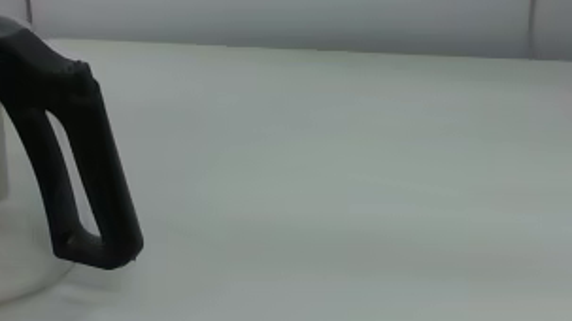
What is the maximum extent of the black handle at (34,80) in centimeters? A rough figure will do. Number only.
11
